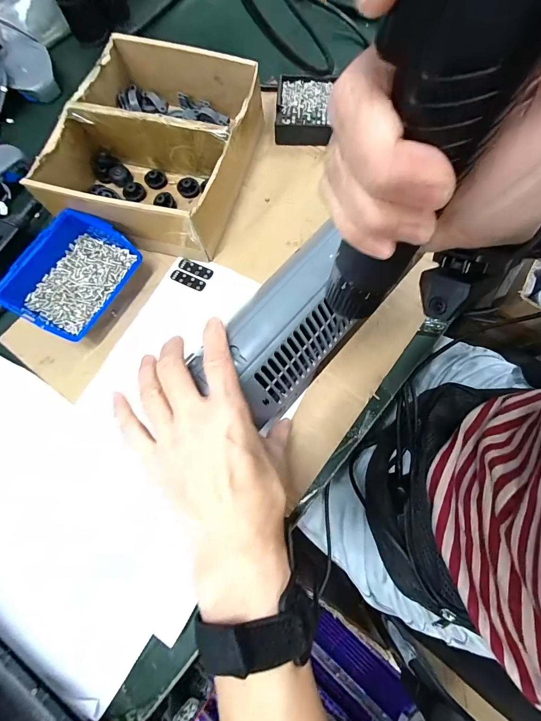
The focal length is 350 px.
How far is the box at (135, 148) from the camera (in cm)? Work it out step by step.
Opposite edges: (218, 52), (141, 249)
Real size ≈ 22.3 cm
Size in the image = √((218 - 141)² + (249 - 52)²) = 212 px
Distance = focal length × real size / size in the image = 350 × 22.3 / 212 = 36.8 cm
